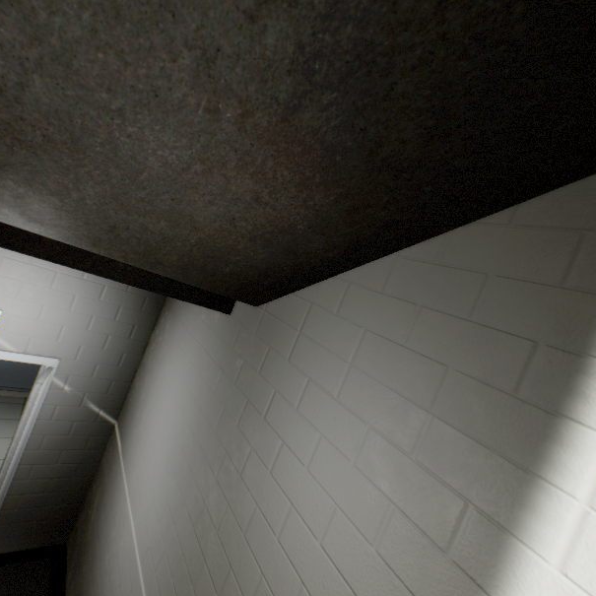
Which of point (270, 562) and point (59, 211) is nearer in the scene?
point (59, 211)

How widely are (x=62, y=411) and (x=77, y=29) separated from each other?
3.75 m

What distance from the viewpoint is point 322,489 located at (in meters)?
1.27

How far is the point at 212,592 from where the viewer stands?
159cm

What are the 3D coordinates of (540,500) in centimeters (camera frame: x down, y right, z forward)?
(51, 61, 78)

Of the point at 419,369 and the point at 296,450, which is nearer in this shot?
the point at 419,369

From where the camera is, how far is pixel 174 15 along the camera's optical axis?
61cm

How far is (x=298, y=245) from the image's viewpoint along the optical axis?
1.35 metres

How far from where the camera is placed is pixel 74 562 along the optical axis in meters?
3.31

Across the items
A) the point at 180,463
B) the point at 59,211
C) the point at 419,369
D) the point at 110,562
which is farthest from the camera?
the point at 110,562

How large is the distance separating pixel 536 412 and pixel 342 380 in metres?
0.69

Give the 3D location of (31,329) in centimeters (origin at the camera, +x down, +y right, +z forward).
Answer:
(30, -250, 300)

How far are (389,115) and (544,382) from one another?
31.9 inches

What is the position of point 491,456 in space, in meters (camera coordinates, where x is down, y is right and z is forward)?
(0.45, 0.55, 0.88)

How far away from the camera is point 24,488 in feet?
10.8

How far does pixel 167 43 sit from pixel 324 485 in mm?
1469

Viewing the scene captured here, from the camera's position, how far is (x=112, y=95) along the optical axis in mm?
767

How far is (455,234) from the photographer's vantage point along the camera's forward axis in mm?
1161

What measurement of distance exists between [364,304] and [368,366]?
28 centimetres

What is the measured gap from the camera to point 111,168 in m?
1.00

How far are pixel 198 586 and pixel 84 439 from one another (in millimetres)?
2571

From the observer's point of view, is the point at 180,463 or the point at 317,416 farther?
the point at 180,463

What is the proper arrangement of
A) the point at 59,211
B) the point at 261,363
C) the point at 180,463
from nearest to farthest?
the point at 59,211
the point at 261,363
the point at 180,463
